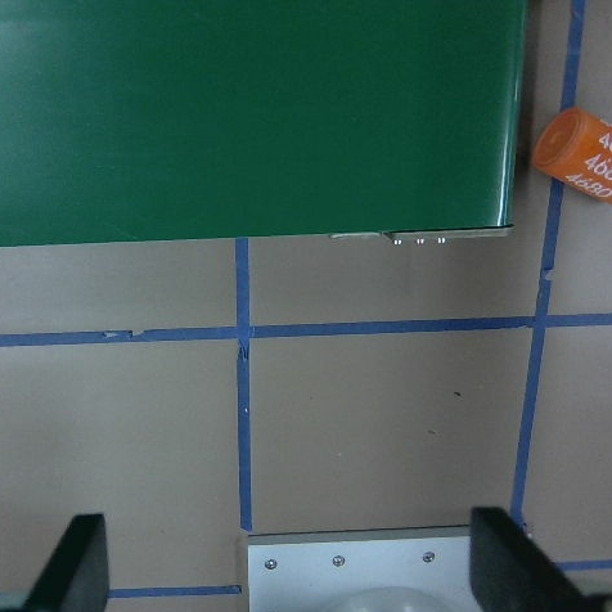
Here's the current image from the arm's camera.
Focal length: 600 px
<question>Determine the lateral and vertical displacement of the end effector required to align it with the orange cylinder at [581, 151] in the tool frame.</question>
<answer>21.6cm right / 13.6cm up.</answer>
<question>Given the gripper's current pointing direction, how far ahead of the fingertips is the orange cylinder at [581, 151]?</question>
<answer>25.8cm.</answer>
